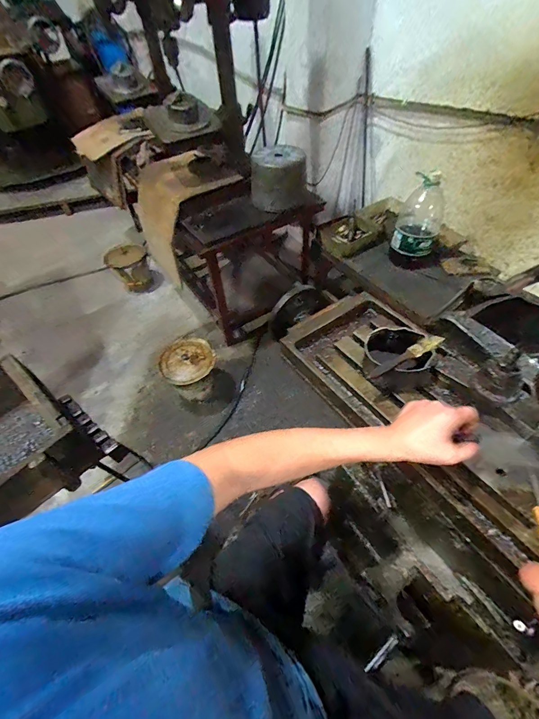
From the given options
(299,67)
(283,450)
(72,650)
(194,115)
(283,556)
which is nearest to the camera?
(72,650)

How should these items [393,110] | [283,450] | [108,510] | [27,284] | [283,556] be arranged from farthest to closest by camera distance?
1. [27,284]
2. [393,110]
3. [283,556]
4. [283,450]
5. [108,510]

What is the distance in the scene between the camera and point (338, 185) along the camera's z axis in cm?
204.5

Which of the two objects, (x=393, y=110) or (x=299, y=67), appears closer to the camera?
(x=393, y=110)

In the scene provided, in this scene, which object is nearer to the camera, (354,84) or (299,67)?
(354,84)

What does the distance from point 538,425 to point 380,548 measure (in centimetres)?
35.9

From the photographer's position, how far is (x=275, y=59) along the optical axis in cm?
197.6

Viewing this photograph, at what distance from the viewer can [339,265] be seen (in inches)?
63.70

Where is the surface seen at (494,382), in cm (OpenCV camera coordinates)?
(32.7, 3.4, 47.7)

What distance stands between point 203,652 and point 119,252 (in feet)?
7.02

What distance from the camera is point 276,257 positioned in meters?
2.14

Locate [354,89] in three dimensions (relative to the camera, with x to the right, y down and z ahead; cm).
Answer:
(44.5, -140.9, 171.5)

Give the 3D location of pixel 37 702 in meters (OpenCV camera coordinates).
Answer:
(-0.115, 0.170, 0.162)

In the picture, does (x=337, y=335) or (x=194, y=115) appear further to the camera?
(x=194, y=115)

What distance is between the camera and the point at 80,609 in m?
0.20

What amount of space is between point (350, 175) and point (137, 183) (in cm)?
126.6

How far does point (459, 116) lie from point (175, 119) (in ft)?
4.04

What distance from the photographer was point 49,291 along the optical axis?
7.329 feet

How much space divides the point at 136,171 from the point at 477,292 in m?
1.86

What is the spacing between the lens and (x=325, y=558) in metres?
0.64

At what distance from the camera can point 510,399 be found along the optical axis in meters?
0.49

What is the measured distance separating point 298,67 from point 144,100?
3.049 feet

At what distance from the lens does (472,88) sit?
53.33 inches
